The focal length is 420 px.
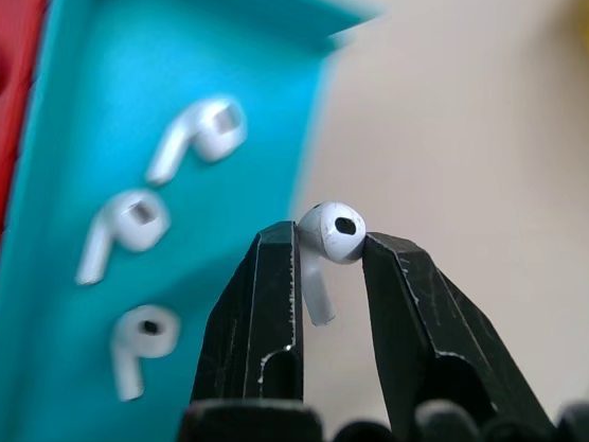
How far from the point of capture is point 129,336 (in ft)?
0.41

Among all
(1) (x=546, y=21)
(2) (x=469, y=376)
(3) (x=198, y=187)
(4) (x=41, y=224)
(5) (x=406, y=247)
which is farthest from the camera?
(1) (x=546, y=21)

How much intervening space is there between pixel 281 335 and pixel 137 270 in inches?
3.18

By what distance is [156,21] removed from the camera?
0.12 m

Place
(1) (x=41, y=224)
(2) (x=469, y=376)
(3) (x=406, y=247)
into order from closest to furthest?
1. (2) (x=469, y=376)
2. (3) (x=406, y=247)
3. (1) (x=41, y=224)

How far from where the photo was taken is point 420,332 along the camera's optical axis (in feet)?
0.22

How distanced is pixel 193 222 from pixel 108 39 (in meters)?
0.06

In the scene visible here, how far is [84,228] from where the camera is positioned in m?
0.12

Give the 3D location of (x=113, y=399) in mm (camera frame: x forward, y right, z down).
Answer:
(134, -57, 57)

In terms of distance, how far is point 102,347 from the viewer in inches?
5.10

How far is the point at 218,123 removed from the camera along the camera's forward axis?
0.409ft

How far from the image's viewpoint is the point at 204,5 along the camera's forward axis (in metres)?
0.12

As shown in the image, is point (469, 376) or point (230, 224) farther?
point (230, 224)

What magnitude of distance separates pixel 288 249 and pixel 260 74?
71 mm

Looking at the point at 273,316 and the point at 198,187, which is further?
the point at 198,187

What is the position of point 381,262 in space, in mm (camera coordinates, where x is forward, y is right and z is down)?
(87, 18, 9)

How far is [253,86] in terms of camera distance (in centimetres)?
13.1

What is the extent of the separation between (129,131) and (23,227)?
0.129 ft

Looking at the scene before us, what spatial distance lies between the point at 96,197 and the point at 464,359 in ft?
0.34

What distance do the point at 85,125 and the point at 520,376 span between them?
0.382 feet

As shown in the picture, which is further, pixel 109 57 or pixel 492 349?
pixel 109 57

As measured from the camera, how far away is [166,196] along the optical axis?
128 mm

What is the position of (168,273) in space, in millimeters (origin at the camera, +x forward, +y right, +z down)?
(133, -40, 17)
